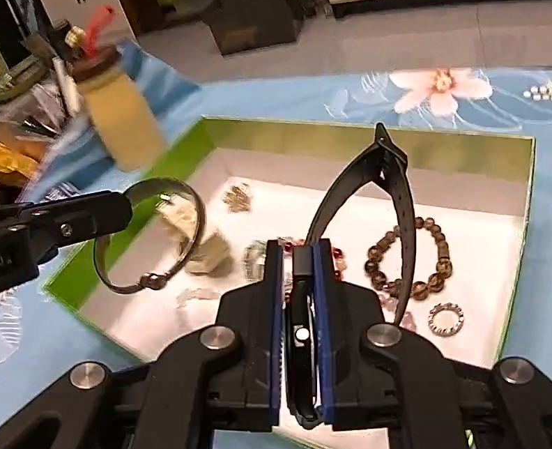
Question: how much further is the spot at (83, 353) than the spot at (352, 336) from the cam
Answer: Around 23.0 centimeters, I think.

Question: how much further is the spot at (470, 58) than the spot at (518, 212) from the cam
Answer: Around 97.4 centimeters, I think.

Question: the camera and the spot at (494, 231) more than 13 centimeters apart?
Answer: yes

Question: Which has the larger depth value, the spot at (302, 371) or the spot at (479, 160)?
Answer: The spot at (479, 160), I'd say.

